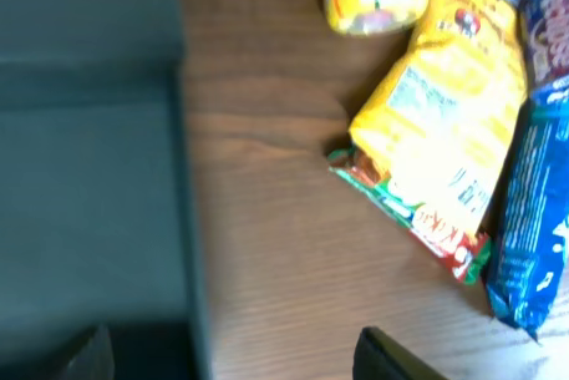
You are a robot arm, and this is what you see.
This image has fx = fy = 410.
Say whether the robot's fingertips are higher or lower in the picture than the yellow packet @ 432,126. lower
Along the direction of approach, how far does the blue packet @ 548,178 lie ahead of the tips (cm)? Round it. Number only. 17
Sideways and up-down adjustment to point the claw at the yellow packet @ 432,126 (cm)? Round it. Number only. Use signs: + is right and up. (12, 1)
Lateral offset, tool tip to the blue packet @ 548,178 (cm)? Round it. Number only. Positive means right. 20
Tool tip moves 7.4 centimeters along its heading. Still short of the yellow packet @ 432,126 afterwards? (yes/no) yes
